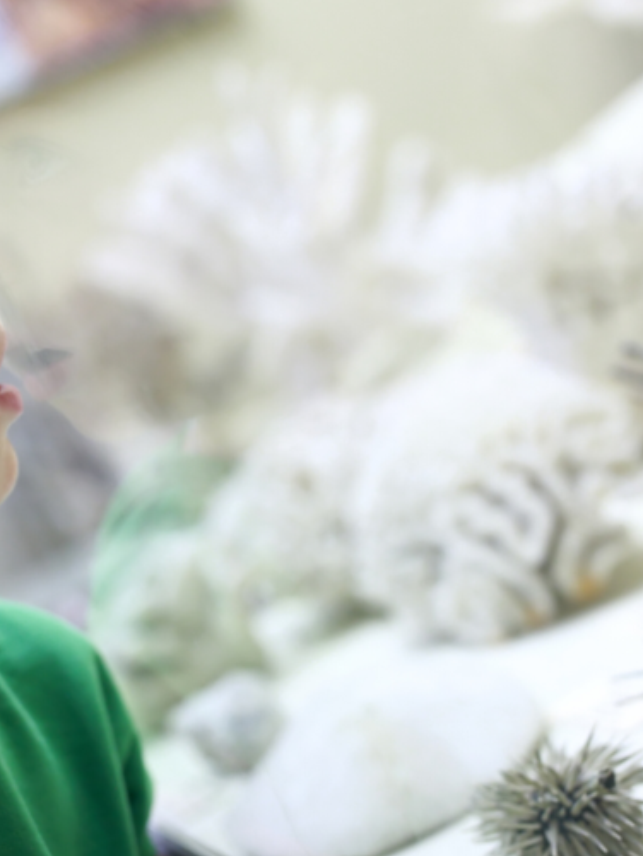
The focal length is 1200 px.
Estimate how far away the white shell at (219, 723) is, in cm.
83.3
